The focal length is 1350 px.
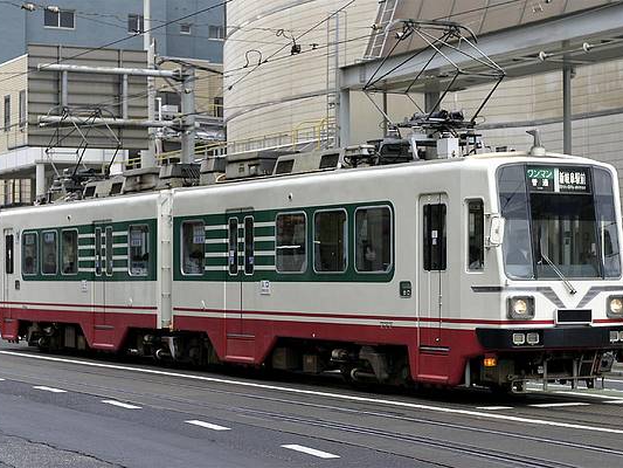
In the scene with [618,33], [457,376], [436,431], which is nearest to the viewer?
[436,431]

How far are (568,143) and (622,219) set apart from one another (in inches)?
438

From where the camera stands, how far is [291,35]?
1732 inches

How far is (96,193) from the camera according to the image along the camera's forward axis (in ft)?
84.8

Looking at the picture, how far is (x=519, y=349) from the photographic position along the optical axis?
16.0 meters

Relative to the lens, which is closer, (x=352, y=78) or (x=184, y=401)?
(x=184, y=401)

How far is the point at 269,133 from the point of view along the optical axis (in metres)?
45.0

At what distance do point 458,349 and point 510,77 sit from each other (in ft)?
51.6

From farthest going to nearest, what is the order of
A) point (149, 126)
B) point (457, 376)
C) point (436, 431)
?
point (149, 126), point (457, 376), point (436, 431)

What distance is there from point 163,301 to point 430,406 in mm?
7447

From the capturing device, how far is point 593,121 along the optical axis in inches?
1303

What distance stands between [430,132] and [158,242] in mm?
6147

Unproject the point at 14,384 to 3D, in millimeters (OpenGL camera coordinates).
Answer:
(-4388, -2220, -19951)

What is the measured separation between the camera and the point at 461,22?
30.2m

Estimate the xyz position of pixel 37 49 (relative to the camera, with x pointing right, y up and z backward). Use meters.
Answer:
(-8.52, 5.74, -42.06)

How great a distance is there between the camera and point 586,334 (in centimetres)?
1647

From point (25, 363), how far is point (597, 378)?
11645 millimetres

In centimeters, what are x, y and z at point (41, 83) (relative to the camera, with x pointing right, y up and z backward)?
(-793, 441, -3965)

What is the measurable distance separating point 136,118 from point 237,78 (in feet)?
28.3

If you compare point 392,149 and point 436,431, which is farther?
point 392,149

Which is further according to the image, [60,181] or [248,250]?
[60,181]

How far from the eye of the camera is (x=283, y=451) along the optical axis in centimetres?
1246

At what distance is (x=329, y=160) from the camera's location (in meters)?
19.3
